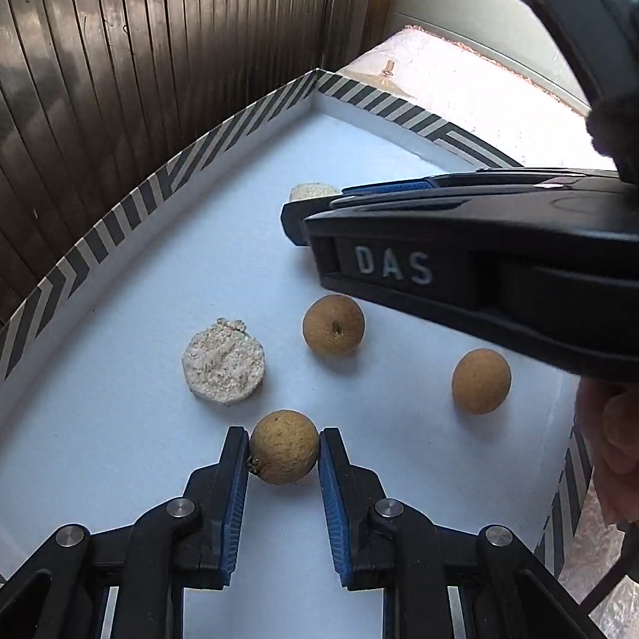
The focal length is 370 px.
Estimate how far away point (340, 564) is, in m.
0.07
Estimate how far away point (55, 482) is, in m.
0.12
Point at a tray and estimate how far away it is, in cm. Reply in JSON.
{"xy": [76, 419], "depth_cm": 13.4}
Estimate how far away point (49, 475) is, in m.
0.12
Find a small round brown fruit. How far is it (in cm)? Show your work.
Position in the image: (284, 441)
Endpoints: (283, 410), (283, 484)
Size in pixels = 484 - 410 = 74 px
Real size ≈ 2.4 cm
Distance from the camera = focal length × real size / size in pixels = 370 × 2.4 / 74 = 12.0 cm
